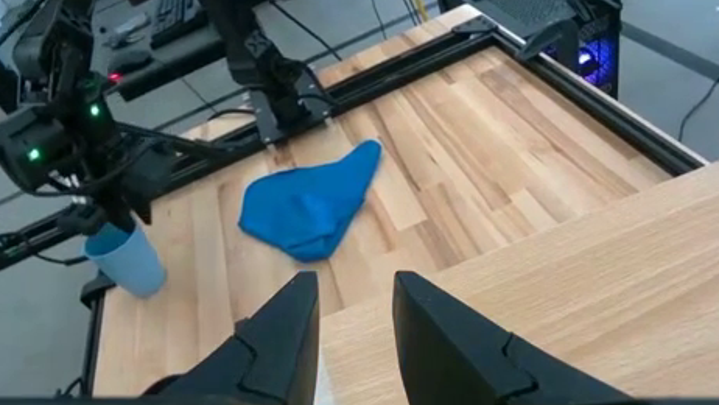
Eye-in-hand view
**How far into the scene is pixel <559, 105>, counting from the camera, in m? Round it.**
0.73

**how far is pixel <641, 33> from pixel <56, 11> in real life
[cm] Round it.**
233

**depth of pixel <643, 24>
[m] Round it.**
2.26

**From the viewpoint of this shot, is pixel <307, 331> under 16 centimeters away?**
Yes

